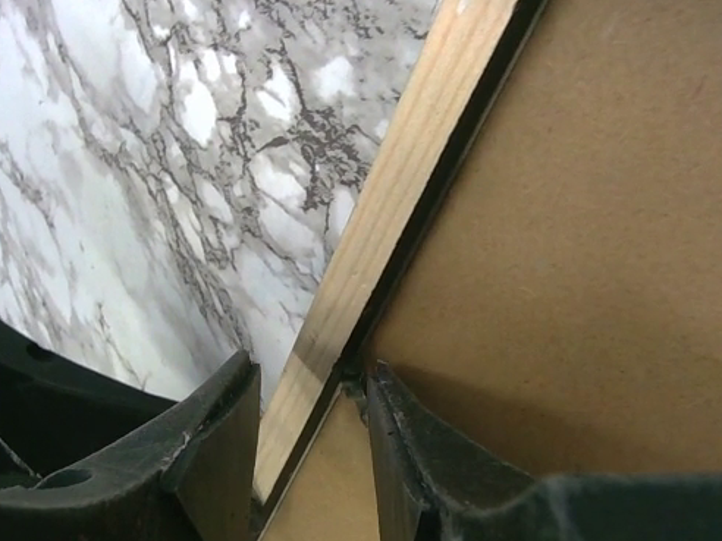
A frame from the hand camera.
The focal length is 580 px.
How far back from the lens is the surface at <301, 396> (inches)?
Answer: 6.4in
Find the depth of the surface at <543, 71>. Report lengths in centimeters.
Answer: 10.9cm
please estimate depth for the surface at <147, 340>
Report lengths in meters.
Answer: 0.269m
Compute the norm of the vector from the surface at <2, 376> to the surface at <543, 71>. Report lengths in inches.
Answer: 6.7in
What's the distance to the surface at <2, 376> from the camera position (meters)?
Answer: 0.168m
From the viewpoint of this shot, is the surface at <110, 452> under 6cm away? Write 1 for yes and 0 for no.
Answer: 0
